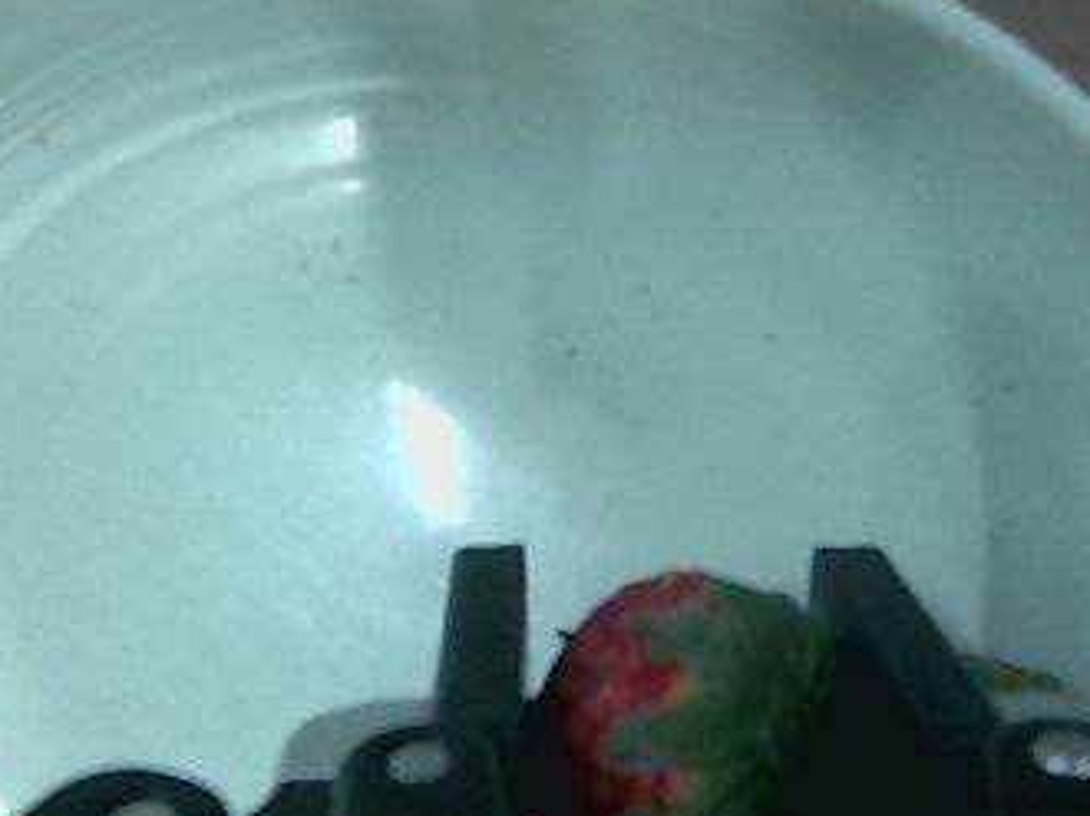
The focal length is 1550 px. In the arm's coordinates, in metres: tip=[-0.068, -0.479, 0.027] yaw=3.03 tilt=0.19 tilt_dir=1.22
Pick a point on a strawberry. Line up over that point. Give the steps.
Strawberry: pixel (682, 711)
Going straight down, the gripper lands at: (682, 649)
Offset right in the image ≈ -0.001 m
Offset up in the image ≈ 0.015 m (measured in the arm's xy plane; from this camera angle, the point appears below the landing spot)
Image right, in the arm's axes = (cos(yaw), sin(yaw)) = (cos(3.03), sin(3.03)) = (-0.994, 0.111)
Image up, in the arm's axes = (-sin(yaw), cos(yaw)) = (-0.111, -0.994)
Move = offset right × image right + offset up × image up = -0.001 × (-0.994, 0.111) + 0.015 × (-0.111, -0.994) = (-0.001, -0.015) m
Target = tip + move = (-0.068, -0.479) + (-0.001, -0.015) = (-0.069, -0.494) m
Distance to move = √((-0.001)² + (-0.015)²) = 0.015 m
Already lined up (within 0.02 m)? 0.015 < 0.02, so yes
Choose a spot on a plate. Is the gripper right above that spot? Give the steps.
Plate: pixel (232, 232)
Going straight down, the gripper lands at: (682, 649)
Offset right in the image ≈ -0.049 m
Offset up in the image ≈ 0.037 m
Image right, in the arm's axes = (cos(yaw), sin(yaw)) = (cos(3.03), sin(3.03)) = (-0.994, 0.111)
Image up, in the arm's axes = (-sin(yaw), cos(yaw)) = (-0.111, -0.994)
Move = offset right × image right + offset up × image up = -0.049 × (-0.994, 0.111) + 0.037 × (-0.111, -0.994) = (0.045, -0.042) m
Target = tip + move = (-0.068, -0.479) + (0.045, -0.042) = (-0.023, -0.521) m
Distance to move = √(0.045² + (-0.042)²) = 0.062 m
Lined up (within 0.02 m)? 0.062 ≥ 0.02, so no
